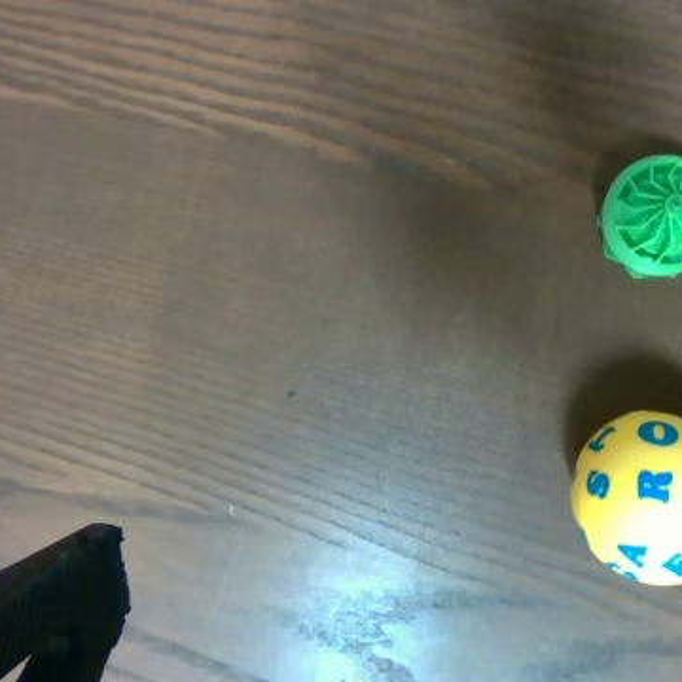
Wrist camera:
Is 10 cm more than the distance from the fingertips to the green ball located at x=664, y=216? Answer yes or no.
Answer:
No
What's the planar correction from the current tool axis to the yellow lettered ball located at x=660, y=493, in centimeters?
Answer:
The sideways and vertical offset from the gripper's axis to the yellow lettered ball located at x=660, y=493 is 9.0 cm right and 7.2 cm down.
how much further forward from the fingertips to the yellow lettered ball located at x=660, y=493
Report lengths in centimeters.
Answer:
10.1 cm ahead.
